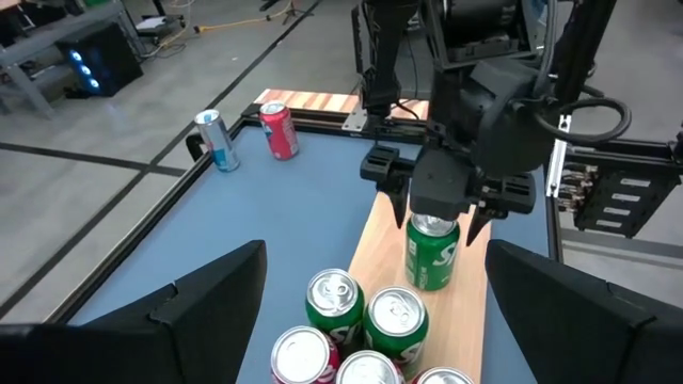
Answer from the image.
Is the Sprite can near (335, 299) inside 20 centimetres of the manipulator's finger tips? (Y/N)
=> N.
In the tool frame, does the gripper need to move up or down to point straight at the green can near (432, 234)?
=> In the gripper frame, the vertical direction toward the green can near (432, 234) is down.
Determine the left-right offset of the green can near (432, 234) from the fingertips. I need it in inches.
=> Best guess: 3.6 inches to the right.
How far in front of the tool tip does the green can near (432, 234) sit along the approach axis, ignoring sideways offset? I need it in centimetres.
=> About 27.1 centimetres, forward only.
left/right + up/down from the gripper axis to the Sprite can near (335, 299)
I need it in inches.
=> You'd move 0.8 inches to the left and 6.5 inches down.
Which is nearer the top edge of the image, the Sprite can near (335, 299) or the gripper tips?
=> The gripper tips are nearer the top of the image than the Sprite can near (335, 299).
